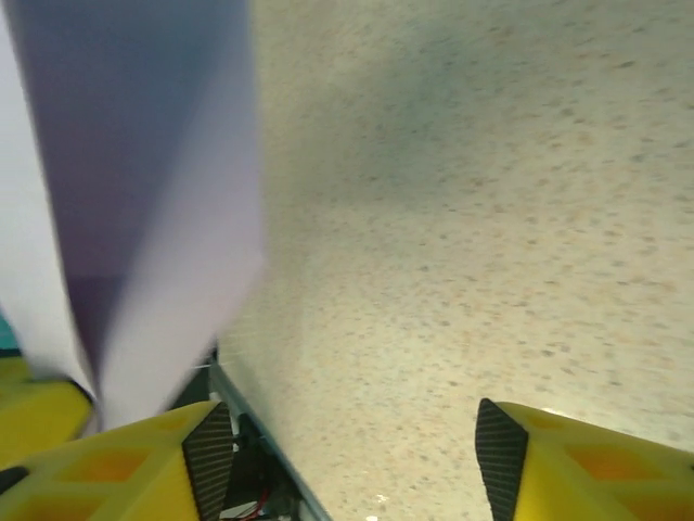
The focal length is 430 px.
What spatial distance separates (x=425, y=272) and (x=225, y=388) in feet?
1.84

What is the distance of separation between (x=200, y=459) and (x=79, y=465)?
0.02 metres

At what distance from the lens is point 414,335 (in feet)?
0.96

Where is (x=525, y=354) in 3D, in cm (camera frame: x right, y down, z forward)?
(9.0, 4.6, 21.6)

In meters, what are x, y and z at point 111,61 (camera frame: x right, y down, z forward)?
(-0.067, -0.058, 0.119)

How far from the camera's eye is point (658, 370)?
164mm

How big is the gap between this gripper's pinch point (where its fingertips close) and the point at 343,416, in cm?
30.3

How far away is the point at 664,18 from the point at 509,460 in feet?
0.59

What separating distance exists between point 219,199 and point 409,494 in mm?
260

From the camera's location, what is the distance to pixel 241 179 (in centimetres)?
13.6

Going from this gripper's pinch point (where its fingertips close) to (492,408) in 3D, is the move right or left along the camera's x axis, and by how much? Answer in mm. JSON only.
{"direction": "right", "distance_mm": 27}

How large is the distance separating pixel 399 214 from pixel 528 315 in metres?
0.12

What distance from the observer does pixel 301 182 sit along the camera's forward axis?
17.52 inches

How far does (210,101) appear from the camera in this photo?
0.13 m

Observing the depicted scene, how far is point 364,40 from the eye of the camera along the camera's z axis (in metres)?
0.34

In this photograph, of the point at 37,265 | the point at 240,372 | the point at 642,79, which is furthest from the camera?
the point at 240,372

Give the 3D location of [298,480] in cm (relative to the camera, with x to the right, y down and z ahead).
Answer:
(-5.5, 23.8, 46.7)

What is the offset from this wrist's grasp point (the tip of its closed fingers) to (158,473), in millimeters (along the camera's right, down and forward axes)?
(-29, -4, -31)

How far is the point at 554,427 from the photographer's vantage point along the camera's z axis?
2.94 inches

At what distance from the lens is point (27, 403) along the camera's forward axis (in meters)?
0.15

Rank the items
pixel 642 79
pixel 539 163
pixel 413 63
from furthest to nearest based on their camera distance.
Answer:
pixel 413 63 > pixel 539 163 > pixel 642 79

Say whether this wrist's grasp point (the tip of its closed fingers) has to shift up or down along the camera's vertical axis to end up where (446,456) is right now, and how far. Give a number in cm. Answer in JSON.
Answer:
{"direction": "down", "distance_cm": 8.6}

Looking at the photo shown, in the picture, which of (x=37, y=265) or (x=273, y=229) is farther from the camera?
(x=273, y=229)

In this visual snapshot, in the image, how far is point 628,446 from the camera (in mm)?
68

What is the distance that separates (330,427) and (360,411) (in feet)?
0.20

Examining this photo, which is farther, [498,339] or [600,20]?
[498,339]

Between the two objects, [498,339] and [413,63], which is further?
[413,63]
